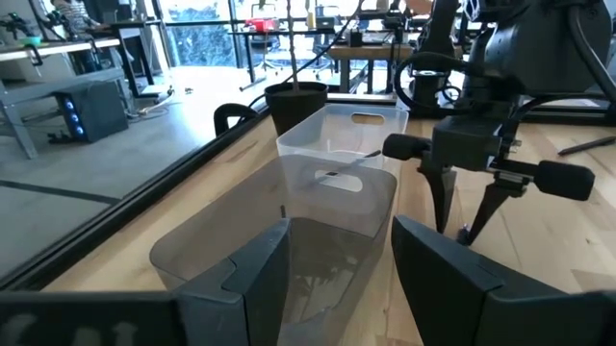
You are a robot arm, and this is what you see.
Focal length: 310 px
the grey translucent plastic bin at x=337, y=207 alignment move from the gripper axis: Right 19 millimetres, then down 102 millimetres.
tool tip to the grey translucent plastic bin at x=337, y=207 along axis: 232 millimetres.
